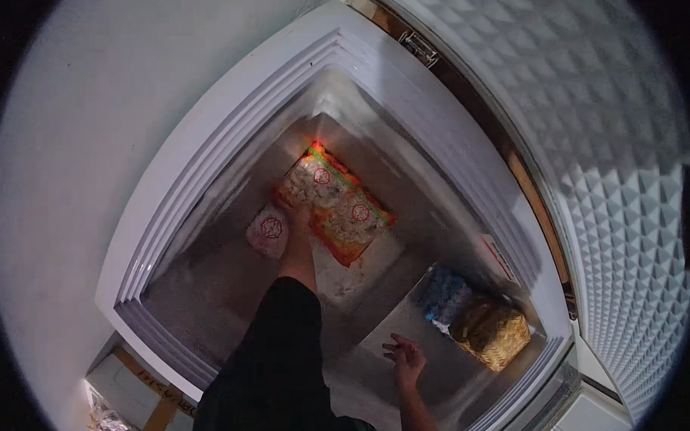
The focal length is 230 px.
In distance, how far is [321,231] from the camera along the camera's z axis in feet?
2.313

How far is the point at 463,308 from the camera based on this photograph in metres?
0.546

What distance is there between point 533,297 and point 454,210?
0.248 metres

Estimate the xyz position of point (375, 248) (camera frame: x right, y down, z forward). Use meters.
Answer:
(0.126, 0.132, 0.936)

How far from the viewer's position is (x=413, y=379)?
0.359 meters

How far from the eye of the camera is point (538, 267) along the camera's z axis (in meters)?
0.278

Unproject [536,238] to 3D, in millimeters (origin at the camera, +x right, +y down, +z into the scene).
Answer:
(289, 34, 261)

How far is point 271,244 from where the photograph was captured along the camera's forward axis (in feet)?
2.608

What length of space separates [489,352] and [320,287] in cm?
72.1

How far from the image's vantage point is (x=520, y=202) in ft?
0.818

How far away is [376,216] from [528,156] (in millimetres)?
537

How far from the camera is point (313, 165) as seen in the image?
64.7 cm

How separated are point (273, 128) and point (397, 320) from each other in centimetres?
70.3

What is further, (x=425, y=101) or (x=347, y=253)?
(x=347, y=253)

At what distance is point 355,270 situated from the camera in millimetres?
944

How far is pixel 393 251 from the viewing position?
0.935 meters

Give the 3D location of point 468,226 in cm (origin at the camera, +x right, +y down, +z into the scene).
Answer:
(19.6, 1.7, 33.3)

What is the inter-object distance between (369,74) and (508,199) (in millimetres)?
233

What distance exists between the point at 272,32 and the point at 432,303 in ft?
2.448
